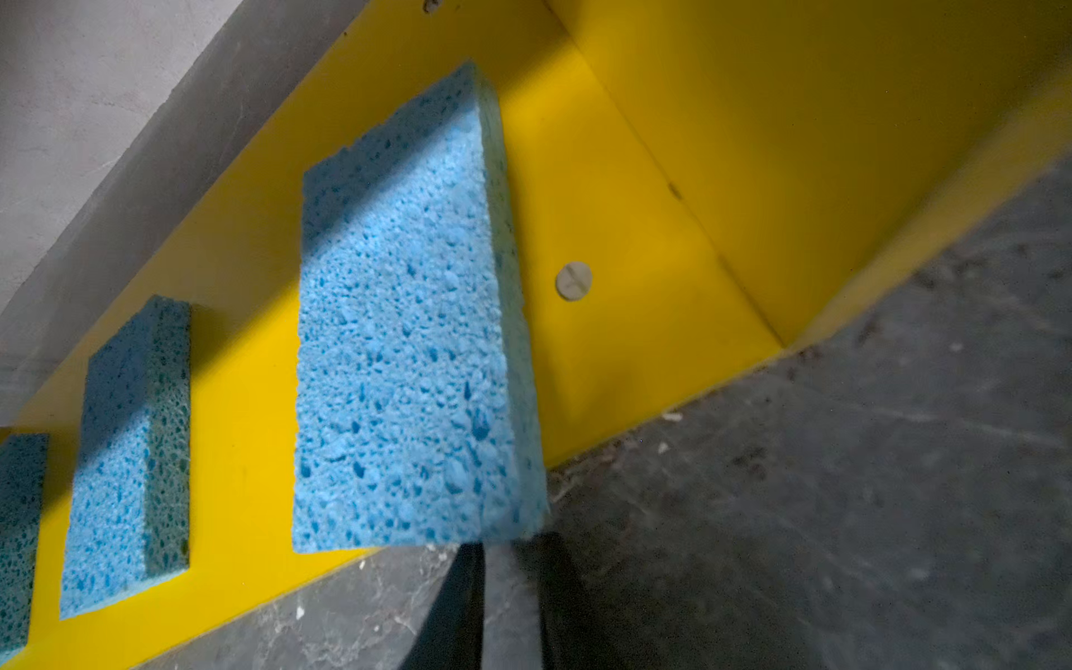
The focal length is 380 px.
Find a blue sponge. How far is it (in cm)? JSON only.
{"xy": [419, 462], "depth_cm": 9.0}
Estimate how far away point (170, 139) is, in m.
0.283
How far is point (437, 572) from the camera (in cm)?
11.2
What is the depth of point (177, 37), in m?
0.301
